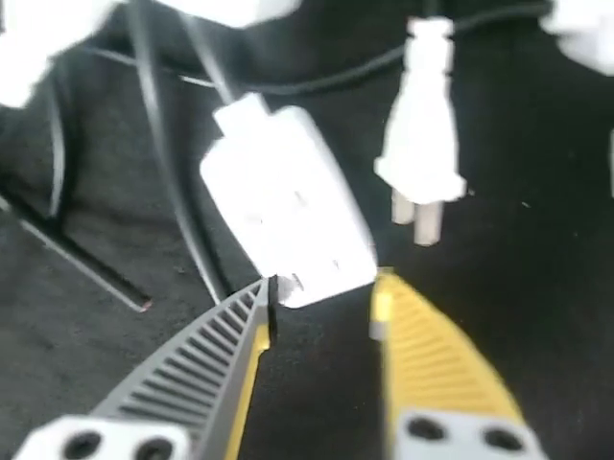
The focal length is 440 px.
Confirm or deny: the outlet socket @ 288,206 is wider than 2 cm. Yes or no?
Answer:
yes
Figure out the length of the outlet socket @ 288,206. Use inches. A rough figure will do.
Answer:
I make the outlet socket @ 288,206 about 2 in.
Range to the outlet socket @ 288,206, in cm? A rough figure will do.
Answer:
About 12 cm from the camera.
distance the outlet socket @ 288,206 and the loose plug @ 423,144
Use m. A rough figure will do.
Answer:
Close to 0.04 m.
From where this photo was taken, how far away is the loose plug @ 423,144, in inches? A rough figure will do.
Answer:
Close to 4 in.
